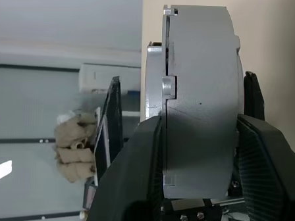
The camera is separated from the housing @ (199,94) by 90 millimetres.
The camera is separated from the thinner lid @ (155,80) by 99 millimetres.
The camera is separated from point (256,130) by 76 millimetres.
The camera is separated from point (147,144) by 74 millimetres.
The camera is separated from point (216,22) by 101 millimetres.
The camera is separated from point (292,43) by 167 millimetres.
